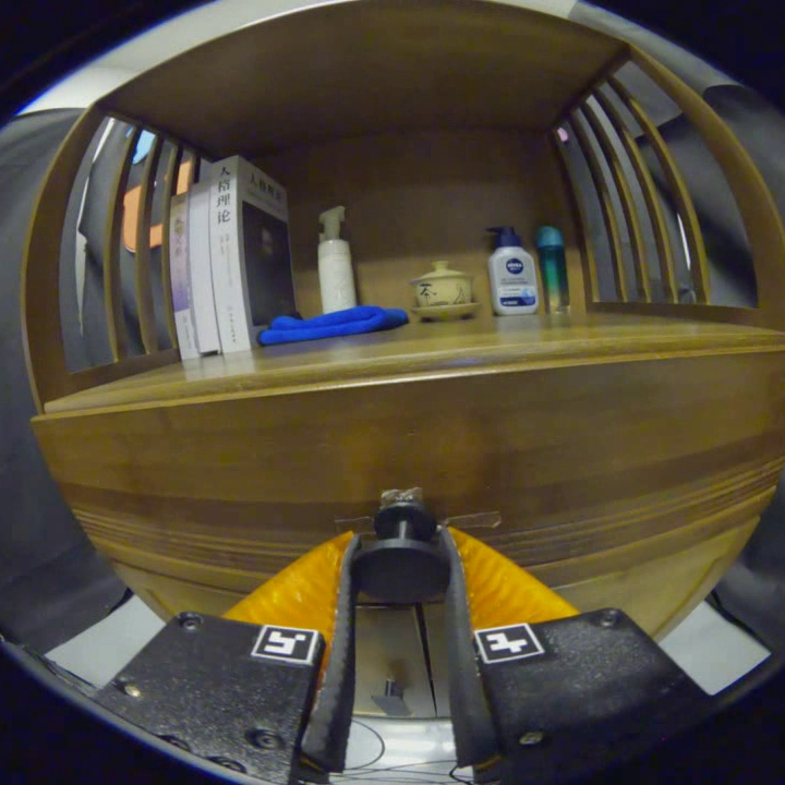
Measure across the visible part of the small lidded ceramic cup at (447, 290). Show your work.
Physical size ≈ 7.5 cm
Edges: (412, 293), (474, 288)
Size in pixels = √((474 - 412)² + (293 - 288)²) = 62 px
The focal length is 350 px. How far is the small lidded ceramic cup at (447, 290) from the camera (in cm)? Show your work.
Depth = focal length × physical size / size in pixels = 350 × 7.5 / 62 = 42.3 cm
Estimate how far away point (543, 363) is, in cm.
13.1
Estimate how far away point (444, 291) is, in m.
0.39
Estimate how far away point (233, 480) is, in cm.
14.8
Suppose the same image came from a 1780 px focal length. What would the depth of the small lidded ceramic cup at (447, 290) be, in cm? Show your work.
Depth = focal length × physical size / size in pixels = 1780 × 7.5 / 62 = 215.3 cm
